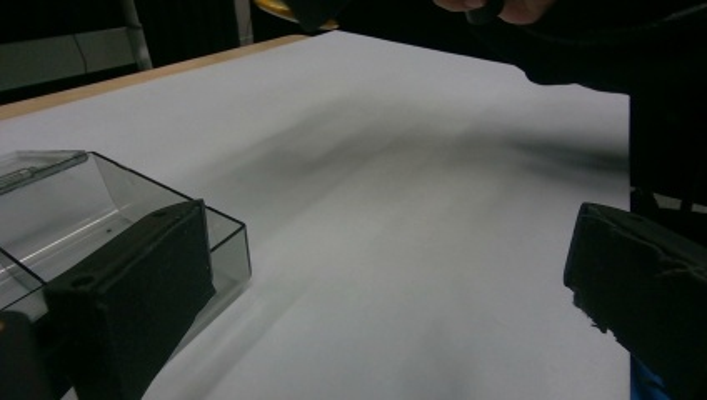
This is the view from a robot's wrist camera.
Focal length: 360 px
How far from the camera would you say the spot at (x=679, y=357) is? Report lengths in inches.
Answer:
Close to 2.4 in.
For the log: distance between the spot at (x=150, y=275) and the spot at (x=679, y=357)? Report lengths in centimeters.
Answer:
Around 9.5 cm.
